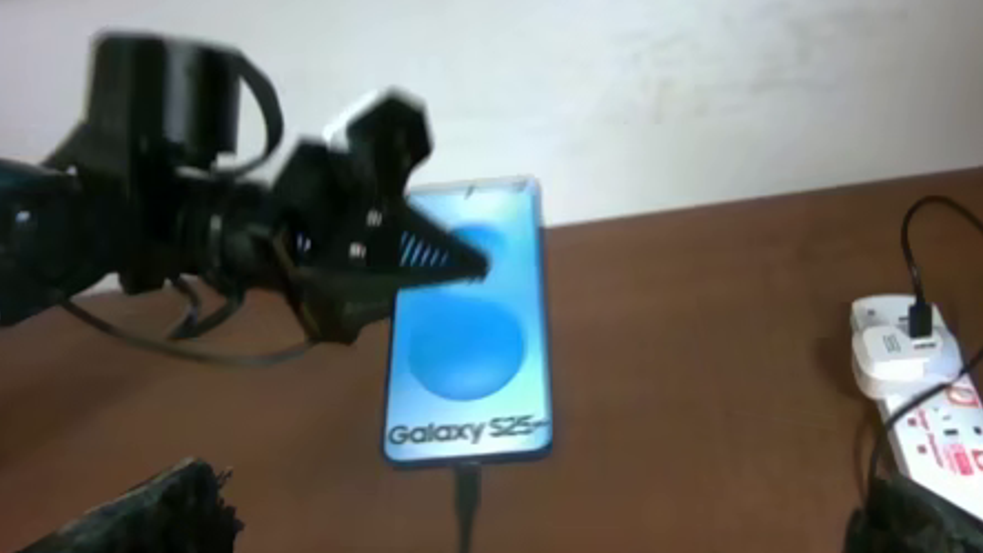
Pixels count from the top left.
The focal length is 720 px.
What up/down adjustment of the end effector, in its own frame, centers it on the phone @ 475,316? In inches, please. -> 4.0 down
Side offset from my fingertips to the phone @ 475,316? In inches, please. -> 1.4 to the left
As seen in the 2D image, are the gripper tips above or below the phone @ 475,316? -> below
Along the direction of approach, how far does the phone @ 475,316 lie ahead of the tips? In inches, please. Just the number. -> 8.6
